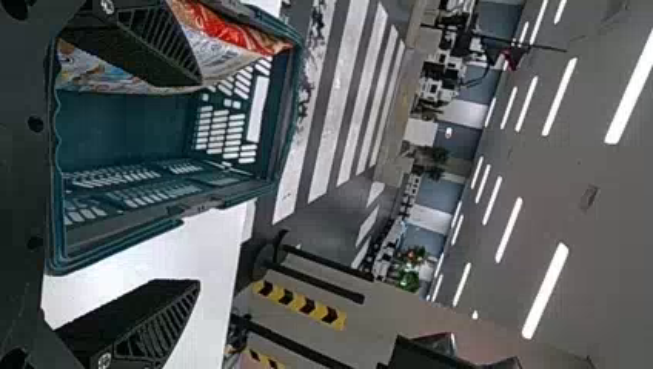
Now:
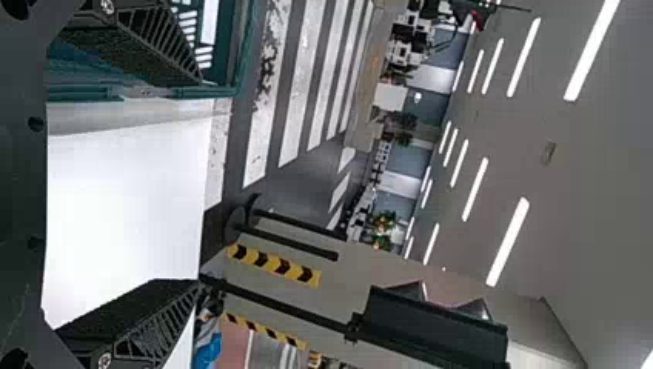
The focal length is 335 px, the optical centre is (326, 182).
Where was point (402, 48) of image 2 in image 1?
[433, 85]
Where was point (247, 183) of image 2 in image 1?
[276, 219]
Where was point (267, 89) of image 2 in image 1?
[300, 130]
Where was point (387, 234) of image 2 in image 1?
[415, 270]
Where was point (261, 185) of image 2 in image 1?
[290, 220]
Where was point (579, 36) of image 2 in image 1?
[620, 78]
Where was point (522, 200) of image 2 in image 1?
[561, 246]
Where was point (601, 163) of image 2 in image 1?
[649, 213]
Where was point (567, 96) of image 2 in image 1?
[608, 137]
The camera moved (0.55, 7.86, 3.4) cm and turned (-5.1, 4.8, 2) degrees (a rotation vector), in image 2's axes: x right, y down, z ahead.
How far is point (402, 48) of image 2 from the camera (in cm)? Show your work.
Match in image 1: (433, 85)
Lens distortion: small
Corrected for the turn = (433, 85) rotated by (5.1, -4.8, -2) degrees = (402, 51)
Parallax in y = 51 - 48 = 3 px, too small to triangulate
Estimated depth ≈ 850.1 cm
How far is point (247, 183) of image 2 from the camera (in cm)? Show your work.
Match in image 1: (276, 219)
Lens distortion: small
Corrected for the turn = (276, 219) rotated by (5.1, -4.8, -2) degrees = (248, 192)
Parallax in y = 192 - 183 = 9 px, too small to triangulate
Estimated depth ≈ 278.9 cm
